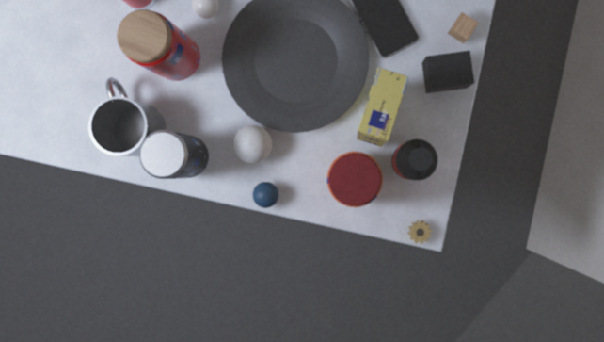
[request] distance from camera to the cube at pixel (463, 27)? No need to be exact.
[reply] 83 cm
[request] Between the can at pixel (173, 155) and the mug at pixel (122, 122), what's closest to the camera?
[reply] the can
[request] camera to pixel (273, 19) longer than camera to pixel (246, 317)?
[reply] no
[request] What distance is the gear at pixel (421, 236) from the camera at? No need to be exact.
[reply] 85 cm
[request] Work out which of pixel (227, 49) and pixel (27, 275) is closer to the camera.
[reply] pixel (227, 49)
